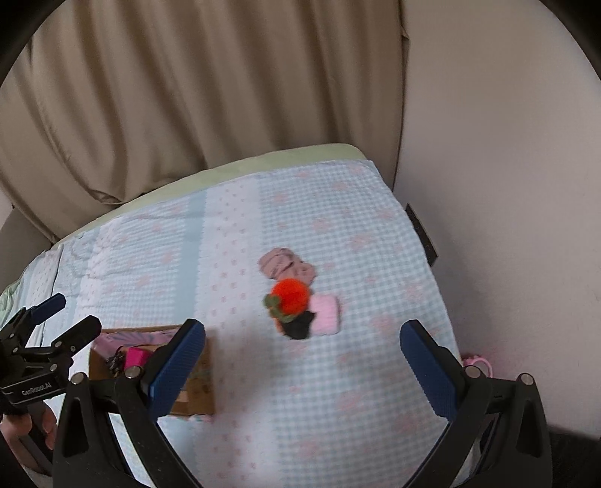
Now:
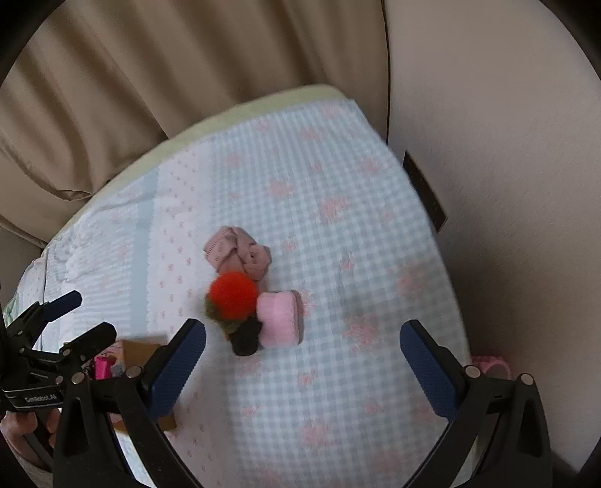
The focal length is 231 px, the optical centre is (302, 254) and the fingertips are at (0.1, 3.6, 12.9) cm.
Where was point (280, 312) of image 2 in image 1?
[325, 308]
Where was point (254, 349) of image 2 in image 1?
[304, 335]
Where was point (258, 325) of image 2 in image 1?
[310, 317]
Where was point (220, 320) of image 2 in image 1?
[278, 314]
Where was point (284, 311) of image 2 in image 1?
[328, 308]
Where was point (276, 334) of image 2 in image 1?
[324, 323]
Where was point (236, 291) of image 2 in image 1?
[296, 292]
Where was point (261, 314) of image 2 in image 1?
[312, 309]
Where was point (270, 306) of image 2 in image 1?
[318, 304]
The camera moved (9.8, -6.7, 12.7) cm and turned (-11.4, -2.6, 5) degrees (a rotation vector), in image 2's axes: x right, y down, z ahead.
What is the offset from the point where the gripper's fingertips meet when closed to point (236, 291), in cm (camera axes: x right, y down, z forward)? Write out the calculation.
Match in image 1: (296, 292)
Lens distortion: small
Corrected for the turn = (296, 292) rotated by (11.4, 2.6, -5) degrees = (308, 246)
Parallax in x = 308 - 236 = 72 px
Pixels from centre = 308 - 302 = 6 px
Depth = (focal length * move right - pixels from centre * move ahead) / parallax = (231 * 9.8 - 6 * 12.7) / 72 = (2263.8 - 76.2) / 72 = 2187.6 / 72 = 30.4 cm
Right of the camera ~ -9.1 cm
Down from the camera ~ 5.0 cm
From the fingertips = (right, down, depth) - fingertips = (-9.1, 5.0, 30.4) - (0.1, 3.6, 12.9) = (-9.2, 1.4, 17.5) cm
Between the fingers? no
